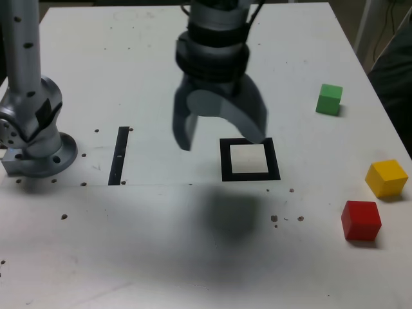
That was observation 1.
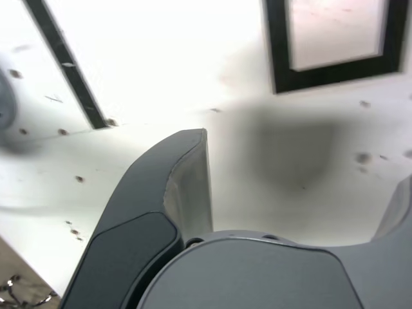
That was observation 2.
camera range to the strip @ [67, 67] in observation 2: 23.4 cm.
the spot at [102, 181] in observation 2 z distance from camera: 31.2 cm.
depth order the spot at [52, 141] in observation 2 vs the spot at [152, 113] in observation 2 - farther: The spot at [52, 141] in observation 2.
